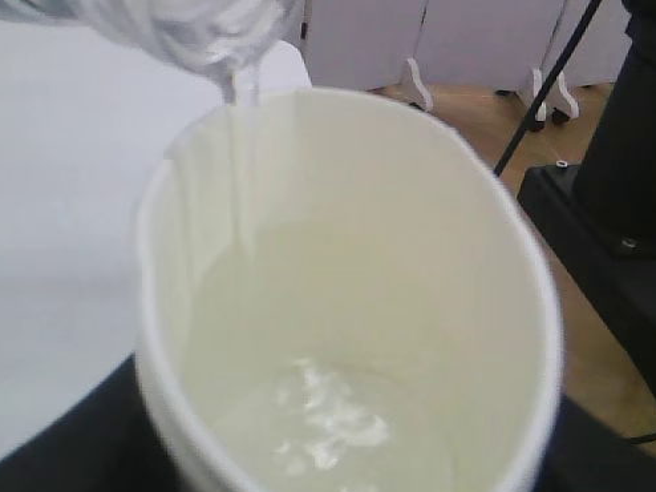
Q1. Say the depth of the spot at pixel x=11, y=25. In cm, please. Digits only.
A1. 46.9

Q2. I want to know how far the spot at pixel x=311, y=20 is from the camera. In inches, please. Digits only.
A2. 70.6

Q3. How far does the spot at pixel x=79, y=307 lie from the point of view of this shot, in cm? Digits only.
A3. 28.0

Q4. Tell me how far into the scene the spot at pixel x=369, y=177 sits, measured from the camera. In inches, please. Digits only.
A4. 4.6

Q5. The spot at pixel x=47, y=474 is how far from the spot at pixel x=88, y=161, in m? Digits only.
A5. 0.310

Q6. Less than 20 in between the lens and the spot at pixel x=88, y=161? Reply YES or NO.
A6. YES

